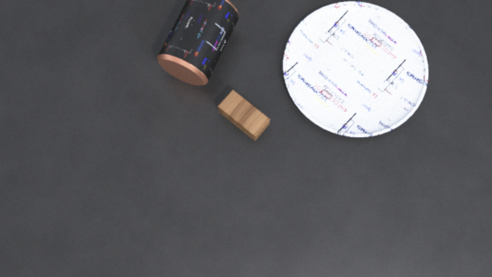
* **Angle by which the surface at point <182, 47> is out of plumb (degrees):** 86
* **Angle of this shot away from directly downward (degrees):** 14
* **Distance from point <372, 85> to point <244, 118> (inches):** 7.4
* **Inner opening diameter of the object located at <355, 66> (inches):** 7.6
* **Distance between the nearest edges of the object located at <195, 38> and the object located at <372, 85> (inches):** 3.0
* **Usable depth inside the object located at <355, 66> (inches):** 0.5
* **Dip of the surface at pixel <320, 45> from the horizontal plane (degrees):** 0
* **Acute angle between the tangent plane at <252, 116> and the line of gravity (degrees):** 90
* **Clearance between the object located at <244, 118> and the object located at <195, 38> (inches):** 1.2
